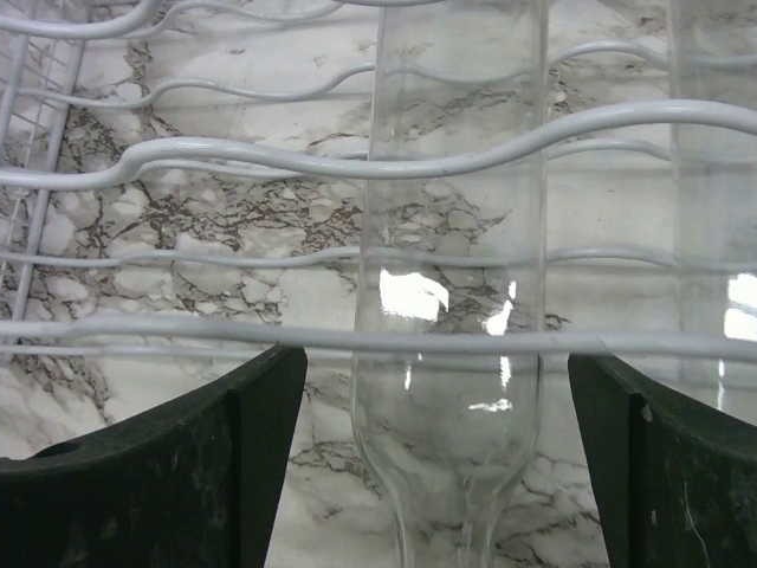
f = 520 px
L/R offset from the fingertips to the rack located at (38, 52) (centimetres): left 22.7
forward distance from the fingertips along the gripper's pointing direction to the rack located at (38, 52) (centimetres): 20.0
